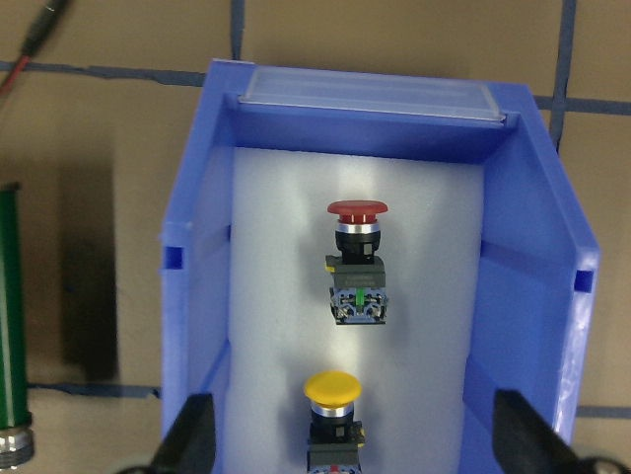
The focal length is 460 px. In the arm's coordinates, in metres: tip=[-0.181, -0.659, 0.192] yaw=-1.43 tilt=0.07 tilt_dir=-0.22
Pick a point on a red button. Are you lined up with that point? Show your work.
Red button: pixel (351, 211)
Spot straight below the gripper: (331, 318)
Error right in the picture ≈ 0.013 m
Error up in the picture ≈ 0.068 m
Picture right, in the arm's axes = (cos(yaw), sin(yaw)) = (cos(-1.43), sin(-1.43)) = (0.140, -0.990)
Picture up, in the arm's axes = (-sin(yaw), cos(yaw)) = (0.990, 0.140)
Move = error right * picture right + error up * picture up = 0.013 * (0.140, -0.990) + 0.068 * (0.990, 0.140) = (0.069, -0.003) m
Target = tip + move = (-0.181, -0.659) + (0.069, -0.003) = (-0.112, -0.662) m
Distance to move = sqrt(0.069^2 + (-0.003)^2) = 0.069 m
Lined up (within 0.02 m)? 0.069 >= 0.02, so no
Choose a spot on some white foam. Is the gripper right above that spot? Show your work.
White foam: pixel (406, 360)
Spot straight below the gripper: (331, 318)
Error right in the picture ≈ 0.054 m
Error up in the picture ≈ -0.040 m
Picture right, in the arm's axes = (cos(yaw), sin(yaw)) = (cos(-1.43), sin(-1.43)) = (0.140, -0.990)
Picture up, in the arm's axes = (-sin(yaw), cos(yaw)) = (0.990, 0.140)
Move = error right * picture right + error up * picture up = 0.054 * (0.140, -0.990) + (-0.040) * (0.990, 0.140) = (-0.032, -0.059) m
Target = tip + move = (-0.181, -0.659) + (-0.032, -0.059) = (-0.213, -0.718) m
Distance to move = sqrt((-0.032)^2 + (-0.059)^2) = 0.067 m
Lined up (within 0.02 m)? 0.067 >= 0.02, so no
